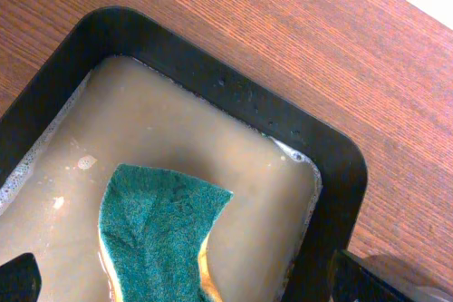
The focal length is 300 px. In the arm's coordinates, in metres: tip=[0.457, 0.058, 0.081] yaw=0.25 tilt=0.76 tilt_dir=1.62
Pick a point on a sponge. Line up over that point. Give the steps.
Sponge: at (162, 205)
Going straight down, the gripper lands at: (163, 261)
Gap right in the picture: about -0.001 m
Gap up in the picture: about 0.028 m
Picture right, in the arm's axes = (cos(yaw), sin(yaw)) = (cos(0.25), sin(0.25)) = (0.969, 0.247)
Picture up, in the arm's axes = (-sin(yaw), cos(yaw)) = (-0.247, 0.969)
Move = gap right * picture right + gap up * picture up = -0.001 * (0.969, 0.247) + 0.028 * (-0.247, 0.969) = (-0.008, 0.027) m
Target = tip + move = (0.457, 0.058) + (-0.008, 0.027) = (0.449, 0.085) m
Distance to move = sqrt((-0.008)^2 + 0.027^2) = 0.028 m
Already lined up (within 0.02 m)? 0.028 >= 0.02, so no
